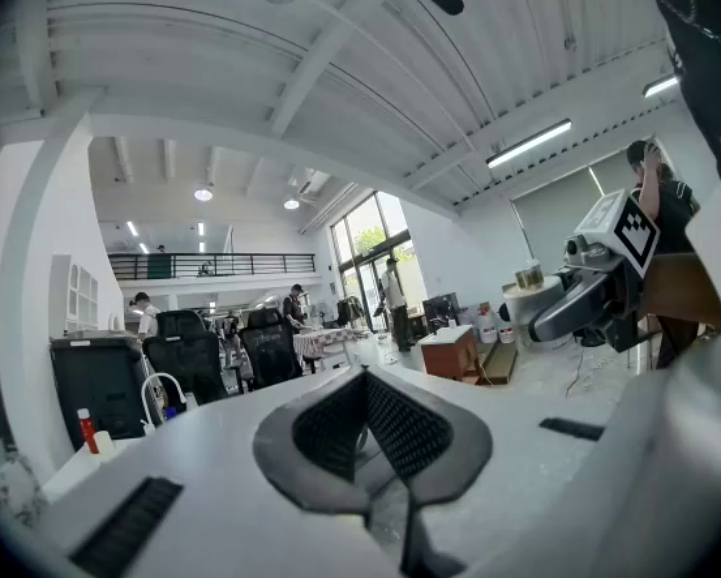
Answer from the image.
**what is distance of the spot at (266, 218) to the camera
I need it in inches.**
That's 280.2 inches.

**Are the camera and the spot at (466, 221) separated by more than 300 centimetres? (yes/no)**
yes

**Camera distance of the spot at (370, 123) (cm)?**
The camera is 153.2 centimetres from the spot at (370, 123).

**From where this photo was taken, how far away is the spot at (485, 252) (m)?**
It's 3.723 metres away.

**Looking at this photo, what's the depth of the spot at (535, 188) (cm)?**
It's roughly 278.4 centimetres from the lens.

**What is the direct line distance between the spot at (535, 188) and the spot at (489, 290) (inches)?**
approx 89.9 inches

